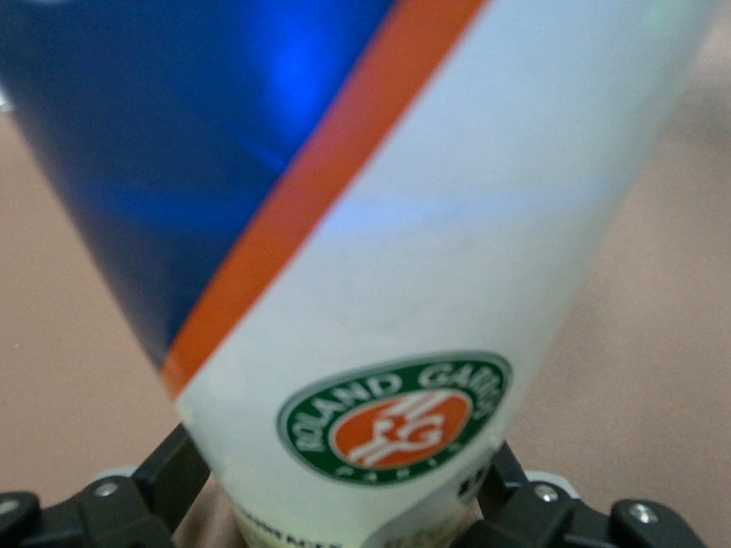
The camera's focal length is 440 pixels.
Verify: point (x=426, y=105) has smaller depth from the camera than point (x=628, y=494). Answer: yes
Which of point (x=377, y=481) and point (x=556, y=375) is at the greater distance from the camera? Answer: point (x=556, y=375)
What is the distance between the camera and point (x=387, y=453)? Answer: about 85 mm
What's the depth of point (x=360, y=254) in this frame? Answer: about 65 mm
